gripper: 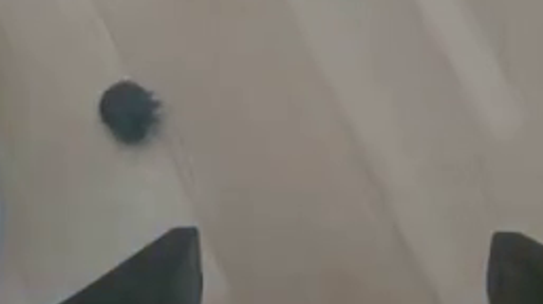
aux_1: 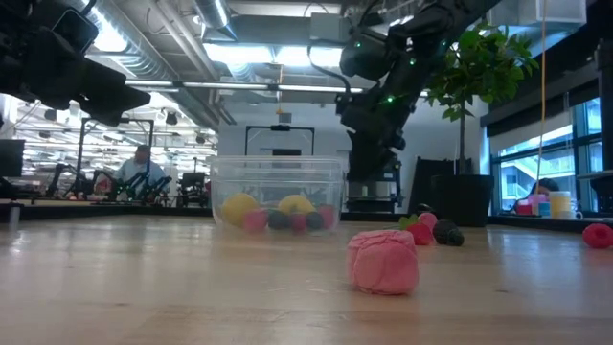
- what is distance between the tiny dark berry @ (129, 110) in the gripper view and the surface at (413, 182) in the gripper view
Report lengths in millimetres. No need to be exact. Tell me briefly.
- roughly 79 millimeters
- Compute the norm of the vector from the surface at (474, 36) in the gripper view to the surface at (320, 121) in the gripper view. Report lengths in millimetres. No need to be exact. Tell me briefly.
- 52 millimeters
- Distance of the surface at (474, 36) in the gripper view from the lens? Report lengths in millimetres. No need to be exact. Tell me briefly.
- Approximately 197 millimeters.
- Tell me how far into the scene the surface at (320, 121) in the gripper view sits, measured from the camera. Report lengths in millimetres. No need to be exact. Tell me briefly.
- Roughly 190 millimeters.
